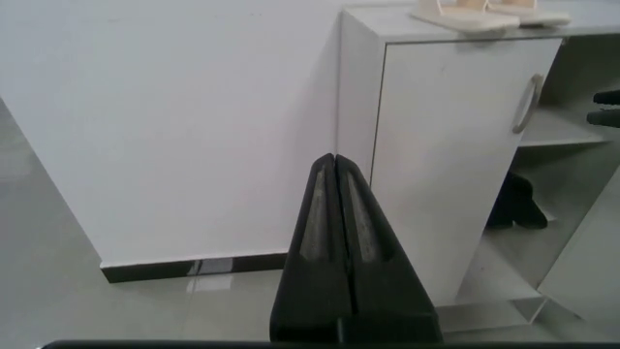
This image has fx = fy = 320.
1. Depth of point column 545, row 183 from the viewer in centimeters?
68.4 centimeters
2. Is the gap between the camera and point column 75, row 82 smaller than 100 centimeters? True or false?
true
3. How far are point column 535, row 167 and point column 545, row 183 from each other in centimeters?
4.6 centimeters
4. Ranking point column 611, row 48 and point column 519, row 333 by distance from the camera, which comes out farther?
point column 519, row 333
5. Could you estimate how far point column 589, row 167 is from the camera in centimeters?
58.4 centimeters
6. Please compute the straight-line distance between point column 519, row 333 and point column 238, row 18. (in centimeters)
92.4 centimeters
